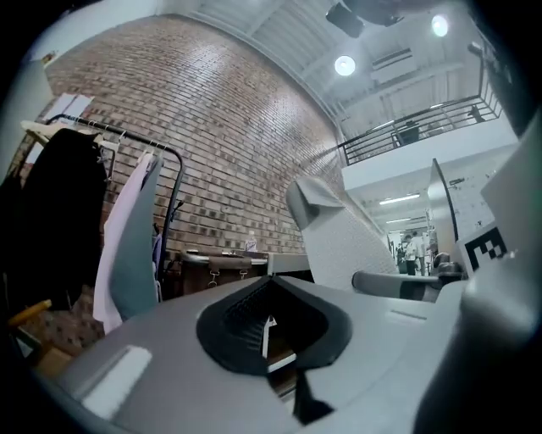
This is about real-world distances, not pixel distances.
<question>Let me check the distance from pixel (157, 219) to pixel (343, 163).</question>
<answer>400.6 cm</answer>
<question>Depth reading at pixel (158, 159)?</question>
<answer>32.5 cm</answer>
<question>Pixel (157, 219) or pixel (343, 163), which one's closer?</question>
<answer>Pixel (157, 219)</answer>
